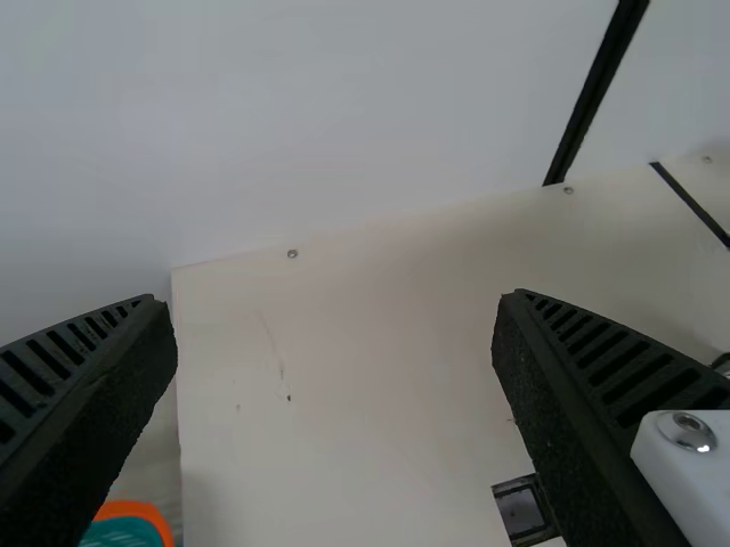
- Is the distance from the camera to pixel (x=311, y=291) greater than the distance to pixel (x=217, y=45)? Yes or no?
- Yes.
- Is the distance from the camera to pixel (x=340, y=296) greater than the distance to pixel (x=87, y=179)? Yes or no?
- Yes.
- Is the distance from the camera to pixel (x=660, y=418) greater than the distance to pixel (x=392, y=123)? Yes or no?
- No.
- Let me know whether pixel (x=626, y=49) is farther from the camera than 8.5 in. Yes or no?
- Yes.
